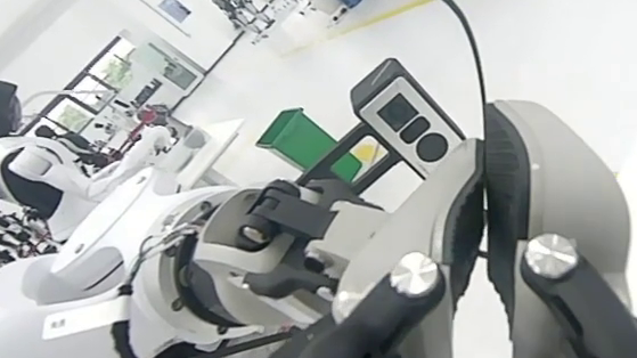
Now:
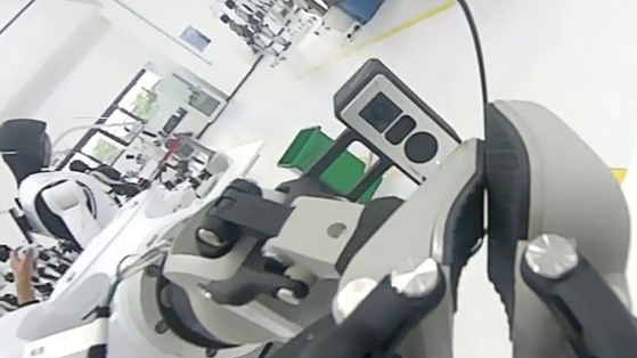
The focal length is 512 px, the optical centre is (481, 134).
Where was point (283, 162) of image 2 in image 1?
[262, 142]
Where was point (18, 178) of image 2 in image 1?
out of view
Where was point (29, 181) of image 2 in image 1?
out of view
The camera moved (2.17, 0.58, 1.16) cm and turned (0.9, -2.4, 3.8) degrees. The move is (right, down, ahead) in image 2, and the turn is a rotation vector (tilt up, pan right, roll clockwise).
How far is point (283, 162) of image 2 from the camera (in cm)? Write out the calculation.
Match in image 1: (262, 142)
Lens distortion: small
With the camera's turn undone = (262, 142) rotated by (-0.9, 2.4, -3.8) degrees = (288, 163)
Parallax in x = 288 − 283 = 5 px, too small to triangulate
Depth by eye ≈ 260.5 cm
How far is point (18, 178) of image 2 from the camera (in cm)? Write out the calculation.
Match in image 1: out of view, so can't triangulate
Depth by eye ≈ 216.6 cm
